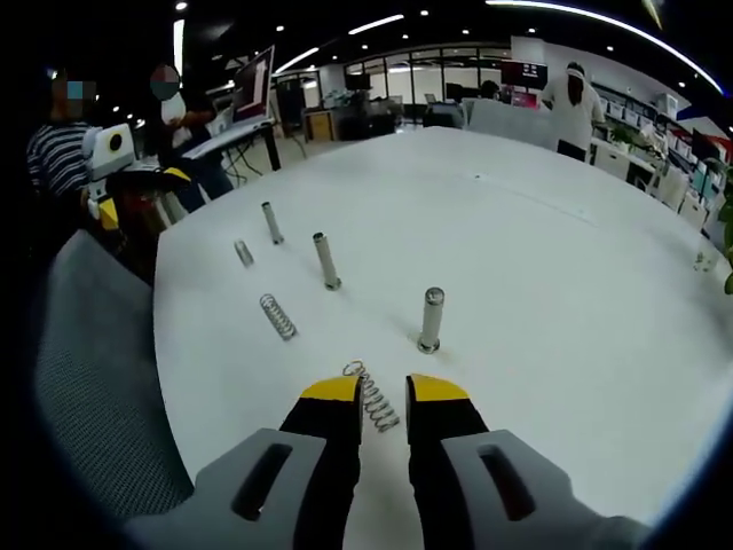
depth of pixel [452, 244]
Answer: ~27.0 cm
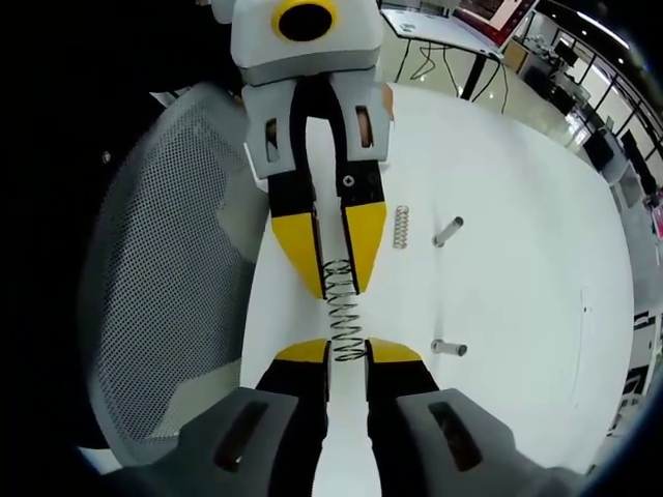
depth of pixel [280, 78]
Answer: ~9.3 cm
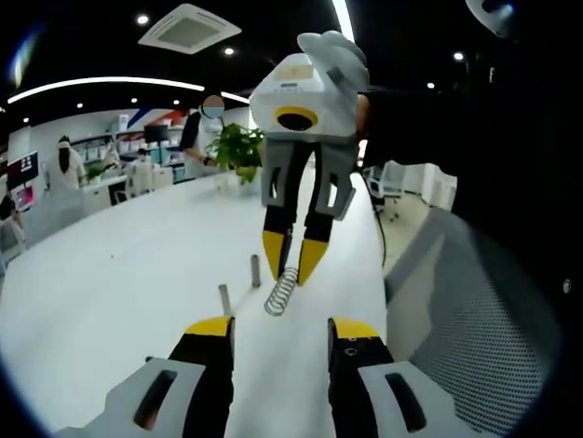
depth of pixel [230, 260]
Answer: ~37.9 cm
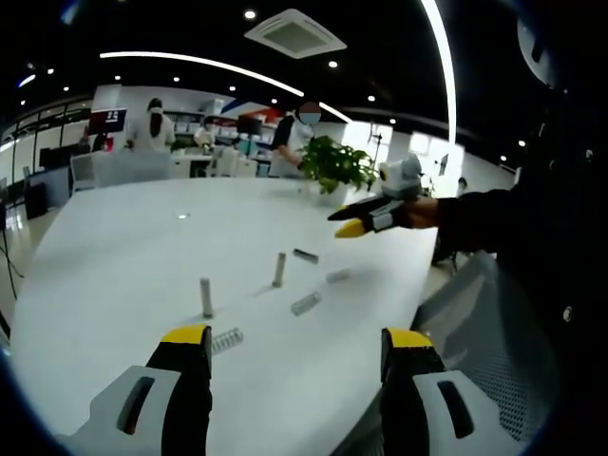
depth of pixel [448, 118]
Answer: ~293.4 cm
